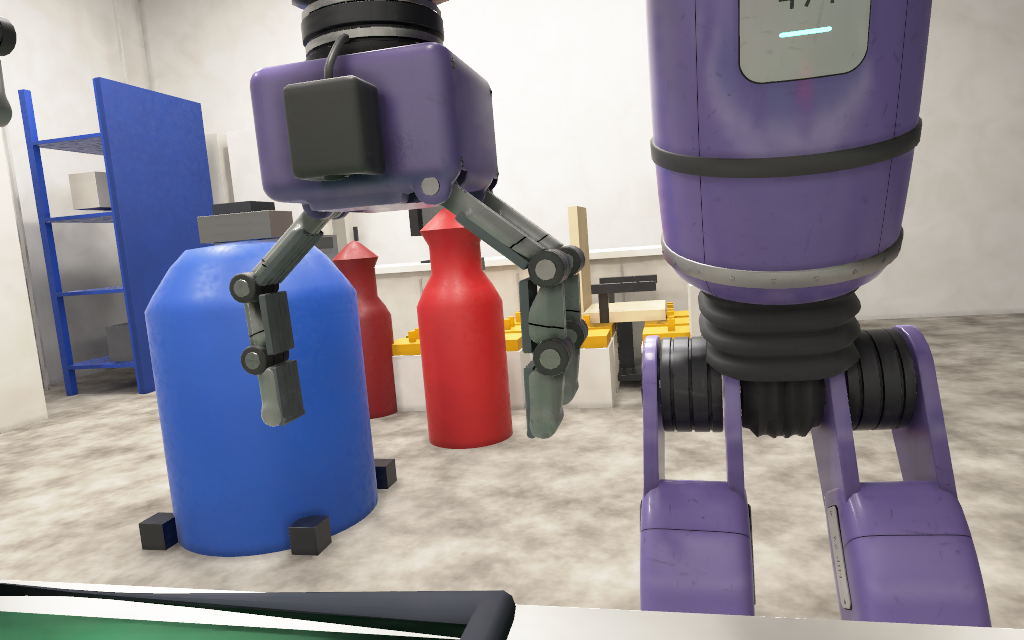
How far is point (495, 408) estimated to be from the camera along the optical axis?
338.0 cm

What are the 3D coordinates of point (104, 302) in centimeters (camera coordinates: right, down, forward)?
(-411.3, -17.7, 685.3)

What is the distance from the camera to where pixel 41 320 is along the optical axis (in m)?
6.157

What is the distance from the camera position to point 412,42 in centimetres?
28.7

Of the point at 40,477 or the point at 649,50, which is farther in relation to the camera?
the point at 40,477

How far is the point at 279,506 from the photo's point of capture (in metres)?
2.338

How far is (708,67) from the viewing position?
531 millimetres

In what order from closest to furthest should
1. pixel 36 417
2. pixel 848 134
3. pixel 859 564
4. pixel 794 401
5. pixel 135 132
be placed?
pixel 848 134 → pixel 859 564 → pixel 794 401 → pixel 36 417 → pixel 135 132

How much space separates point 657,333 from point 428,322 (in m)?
1.311

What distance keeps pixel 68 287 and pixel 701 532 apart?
7308 millimetres

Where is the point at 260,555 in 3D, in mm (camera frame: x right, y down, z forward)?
(-864, 809, 2332)

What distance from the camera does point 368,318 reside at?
158.12 inches

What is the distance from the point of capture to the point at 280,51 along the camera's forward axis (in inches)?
283.89

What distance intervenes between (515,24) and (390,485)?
5.220 metres

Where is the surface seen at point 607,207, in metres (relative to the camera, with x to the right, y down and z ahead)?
(0.940, -1.108, 6.686)

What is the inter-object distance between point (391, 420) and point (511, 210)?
149.47 inches

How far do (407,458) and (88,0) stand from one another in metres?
6.481

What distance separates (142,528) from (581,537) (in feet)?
5.148

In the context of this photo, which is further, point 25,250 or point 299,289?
point 25,250

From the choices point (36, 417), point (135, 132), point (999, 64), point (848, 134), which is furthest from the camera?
point (999, 64)

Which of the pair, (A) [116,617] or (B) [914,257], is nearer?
(A) [116,617]

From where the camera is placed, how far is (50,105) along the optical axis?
6354 millimetres

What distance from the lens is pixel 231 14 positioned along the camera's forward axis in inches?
286.44
